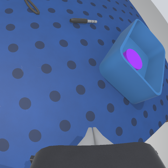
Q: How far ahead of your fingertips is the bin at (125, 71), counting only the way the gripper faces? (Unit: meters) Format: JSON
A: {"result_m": 0.070}
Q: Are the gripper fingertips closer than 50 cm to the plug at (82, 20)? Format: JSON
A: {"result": true}
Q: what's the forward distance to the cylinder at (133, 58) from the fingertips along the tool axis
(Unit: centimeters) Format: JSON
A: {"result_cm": 12.9}
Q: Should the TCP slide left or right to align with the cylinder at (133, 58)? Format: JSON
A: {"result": "right"}
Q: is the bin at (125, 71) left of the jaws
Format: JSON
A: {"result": false}
